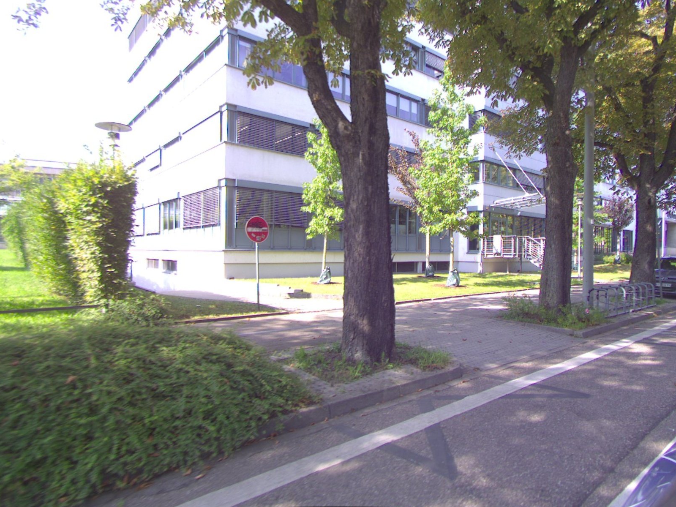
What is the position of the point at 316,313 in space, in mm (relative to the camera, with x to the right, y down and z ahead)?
(-485, 1334, 9727)

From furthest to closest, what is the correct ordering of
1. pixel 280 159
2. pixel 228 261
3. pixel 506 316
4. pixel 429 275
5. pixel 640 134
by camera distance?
pixel 429 275 → pixel 280 159 → pixel 228 261 → pixel 640 134 → pixel 506 316

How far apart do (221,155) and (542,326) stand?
13546 millimetres

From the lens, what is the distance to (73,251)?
870cm

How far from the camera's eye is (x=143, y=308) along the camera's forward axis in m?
7.85

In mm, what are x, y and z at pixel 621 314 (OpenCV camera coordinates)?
(6864, 1421, 10145)

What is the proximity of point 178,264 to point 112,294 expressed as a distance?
13703 mm

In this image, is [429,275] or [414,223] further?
[414,223]

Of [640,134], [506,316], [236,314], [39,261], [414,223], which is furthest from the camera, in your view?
[414,223]

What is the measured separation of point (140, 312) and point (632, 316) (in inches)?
425

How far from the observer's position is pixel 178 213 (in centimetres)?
2148

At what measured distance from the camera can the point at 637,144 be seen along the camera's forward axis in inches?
494

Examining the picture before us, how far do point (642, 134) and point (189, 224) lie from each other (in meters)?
18.2

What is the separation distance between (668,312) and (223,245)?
15.1 metres

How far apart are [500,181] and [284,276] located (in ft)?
54.0

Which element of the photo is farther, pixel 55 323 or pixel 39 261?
pixel 39 261

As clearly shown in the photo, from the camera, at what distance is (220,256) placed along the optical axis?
1735cm

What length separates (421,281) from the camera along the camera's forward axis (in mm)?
18090

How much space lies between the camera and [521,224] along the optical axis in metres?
29.1

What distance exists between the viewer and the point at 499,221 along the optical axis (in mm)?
27375

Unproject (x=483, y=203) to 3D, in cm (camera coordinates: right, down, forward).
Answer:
(904, -299, 2596)

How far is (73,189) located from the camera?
7.81m
